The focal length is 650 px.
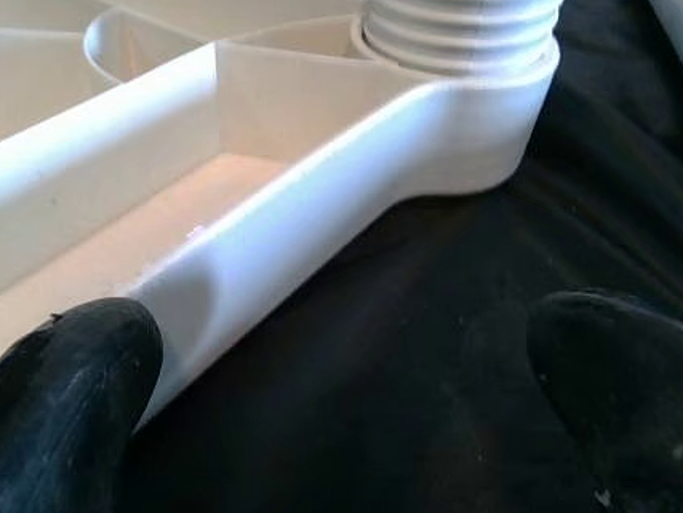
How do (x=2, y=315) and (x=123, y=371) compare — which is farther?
(x=2, y=315)

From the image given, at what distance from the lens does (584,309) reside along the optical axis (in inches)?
3.54

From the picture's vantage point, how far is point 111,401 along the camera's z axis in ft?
0.243

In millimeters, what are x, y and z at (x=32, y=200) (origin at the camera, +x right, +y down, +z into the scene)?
(-72, -13, 147)

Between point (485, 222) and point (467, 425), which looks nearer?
point (467, 425)

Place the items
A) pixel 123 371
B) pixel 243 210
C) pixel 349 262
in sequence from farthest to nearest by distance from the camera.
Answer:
pixel 349 262 → pixel 243 210 → pixel 123 371

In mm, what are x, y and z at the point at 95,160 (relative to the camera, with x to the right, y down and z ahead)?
(-62, -24, 159)

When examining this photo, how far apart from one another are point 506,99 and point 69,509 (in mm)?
143

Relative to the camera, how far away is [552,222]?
7.22 inches

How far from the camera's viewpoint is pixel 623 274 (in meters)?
0.165

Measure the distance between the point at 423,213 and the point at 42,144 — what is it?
10.0cm

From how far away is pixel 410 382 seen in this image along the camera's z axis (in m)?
0.136

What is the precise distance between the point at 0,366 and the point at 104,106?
0.100 meters

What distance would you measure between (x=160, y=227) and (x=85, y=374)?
100mm

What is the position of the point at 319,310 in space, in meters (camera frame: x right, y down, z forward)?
(-0.005, 0.013, 0.149)

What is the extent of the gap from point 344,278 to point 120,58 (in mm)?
109

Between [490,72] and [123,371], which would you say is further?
[490,72]

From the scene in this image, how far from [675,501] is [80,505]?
0.204 feet

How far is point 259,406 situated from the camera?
5.01 inches

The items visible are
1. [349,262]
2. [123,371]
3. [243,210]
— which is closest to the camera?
[123,371]

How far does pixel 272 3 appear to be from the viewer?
0.710ft

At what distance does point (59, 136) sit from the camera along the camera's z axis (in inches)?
5.85

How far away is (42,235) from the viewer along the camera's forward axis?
152 millimetres
